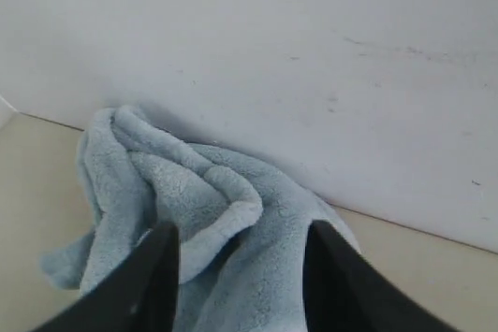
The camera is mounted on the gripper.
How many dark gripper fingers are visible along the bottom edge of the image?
Two gripper fingers
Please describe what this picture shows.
A crumpled greyish-blue towel lies on a beige surface against a scuffed white wall or panel, with two dark, blurry gripper fingers in the foreground.
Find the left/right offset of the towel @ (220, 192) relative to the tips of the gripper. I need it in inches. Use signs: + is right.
-0.5
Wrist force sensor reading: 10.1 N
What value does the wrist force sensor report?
10.1 N
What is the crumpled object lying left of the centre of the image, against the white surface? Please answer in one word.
Towel
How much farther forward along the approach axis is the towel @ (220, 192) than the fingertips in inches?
6.3
